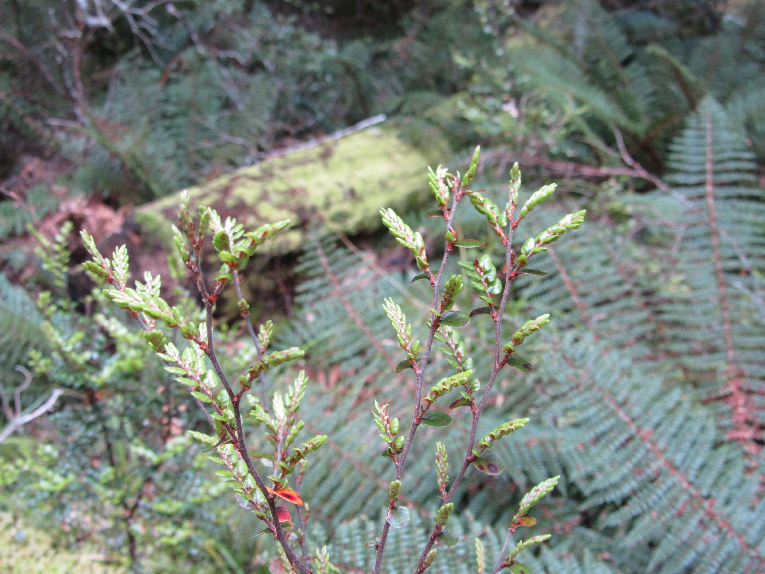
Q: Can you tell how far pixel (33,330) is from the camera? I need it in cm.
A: 155.5
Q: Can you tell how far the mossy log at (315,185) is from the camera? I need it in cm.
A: 236.6
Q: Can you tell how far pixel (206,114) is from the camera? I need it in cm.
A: 304.8
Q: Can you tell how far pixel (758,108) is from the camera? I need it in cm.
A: 240.6
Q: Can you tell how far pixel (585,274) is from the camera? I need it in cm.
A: 152.9
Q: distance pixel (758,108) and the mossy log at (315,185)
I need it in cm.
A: 187.3
